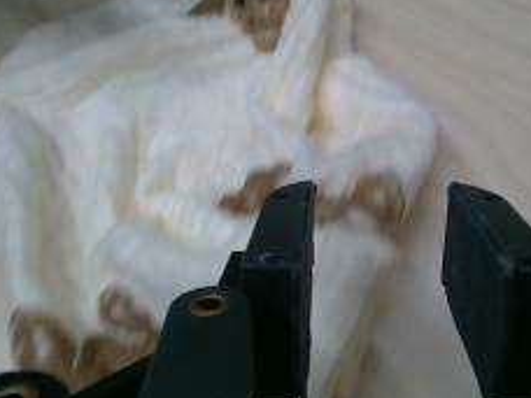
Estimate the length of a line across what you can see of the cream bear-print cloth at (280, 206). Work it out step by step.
Actual span ≈ 16.5 cm
Edges: (9, 301), (431, 154)
Span in pixels = √((431 - 9)² + (301 - 154)²) = 447 px
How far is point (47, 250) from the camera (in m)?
0.195
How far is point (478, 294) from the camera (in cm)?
8.0
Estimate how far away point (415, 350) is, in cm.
16.1
